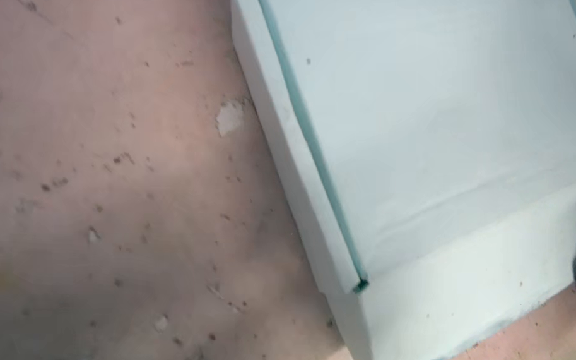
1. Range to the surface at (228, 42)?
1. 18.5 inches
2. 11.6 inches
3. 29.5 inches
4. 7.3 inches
4
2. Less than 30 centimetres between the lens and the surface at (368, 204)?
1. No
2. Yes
2
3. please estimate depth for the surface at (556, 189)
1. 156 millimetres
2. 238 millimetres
1
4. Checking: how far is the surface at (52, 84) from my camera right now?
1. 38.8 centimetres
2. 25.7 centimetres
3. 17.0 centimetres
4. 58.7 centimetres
3
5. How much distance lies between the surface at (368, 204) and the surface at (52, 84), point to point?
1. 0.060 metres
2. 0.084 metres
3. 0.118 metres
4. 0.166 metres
3
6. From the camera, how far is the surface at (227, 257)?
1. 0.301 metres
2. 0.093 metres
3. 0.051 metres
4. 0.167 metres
4
